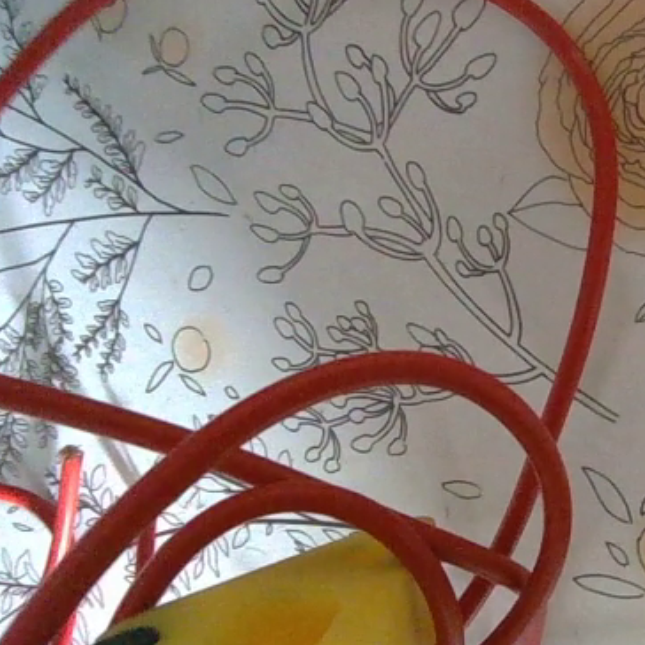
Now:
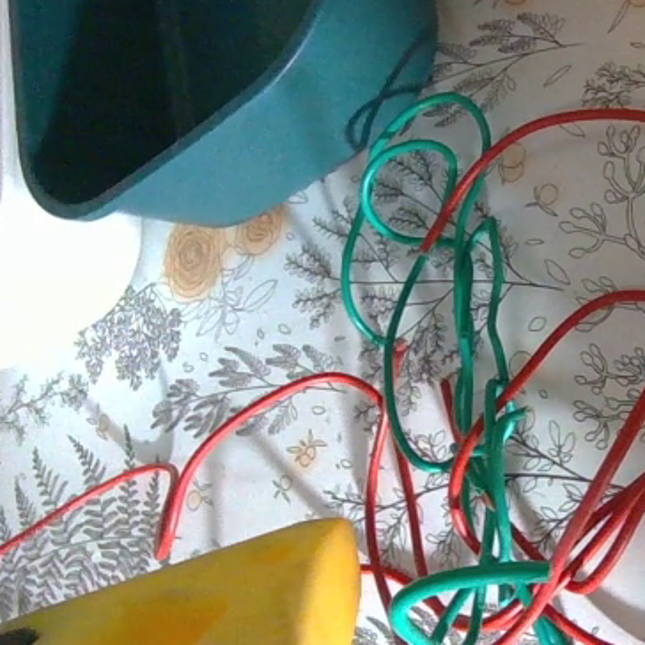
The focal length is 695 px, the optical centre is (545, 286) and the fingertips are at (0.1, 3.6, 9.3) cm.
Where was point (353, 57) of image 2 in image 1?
out of view
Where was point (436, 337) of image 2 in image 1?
[59, 318]
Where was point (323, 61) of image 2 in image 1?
out of view
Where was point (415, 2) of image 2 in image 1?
out of view
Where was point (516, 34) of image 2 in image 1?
out of view
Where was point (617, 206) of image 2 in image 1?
[286, 52]
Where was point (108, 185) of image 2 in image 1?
out of view
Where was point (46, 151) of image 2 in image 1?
out of view
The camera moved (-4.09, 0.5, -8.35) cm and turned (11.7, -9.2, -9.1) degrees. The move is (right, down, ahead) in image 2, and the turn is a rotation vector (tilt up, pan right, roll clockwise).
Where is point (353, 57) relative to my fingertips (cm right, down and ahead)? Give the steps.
In image 1: out of view, so can't triangulate
Depth by eye ~ 21.7 cm
Right of the camera = (x - centre x) * depth / focal length = (353 - 545) * 21.7 / 695 = -6.0 cm
Down from the camera = (y - centre y) * depth / focal length = (57 - 286) * 21.7 / 695 = -7.2 cm
Offset = (right, down, depth) - fingertips = (-6.0, -7.2, 21.7) - (0.1, 3.6, 9.3) = (-6.1, -10.8, 12.4) cm
Between the fingers? no
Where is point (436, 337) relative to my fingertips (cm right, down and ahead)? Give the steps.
In image 1: (59, 318)
Lens distortion: small
Without the rotation = (59, 318) rotated by (-11.7, 9.2, 9.1) degrees = (193, 389)
Parallax in x = 193 - 436 = -243 px
Pixels from centre = 193 - 545 = -352 px
Depth = (focal length * move right - pixels from centre * move ahead) / parallax = (695 * (-4.09) - (-352) * (-8.35)) / (-243) = (-2842.55 - 2939.2) / (-243) = -5781.75 / (-243) = 23.8 cm
Right of the camera = (x - centre x) * depth / focal length = (436 - 545) * 23.8 / 695 = -3.7 cm
Down from the camera = (y - centre y) * depth / focal length = (337 - 286) * 23.8 / 695 = 1.7 cm
Offset = (right, down, depth) - fingertips = (-3.7, 1.7, 23.8) - (0.1, 3.6, 9.3) = (-3.8, -1.9, 14.5) cm
Between the fingers? no
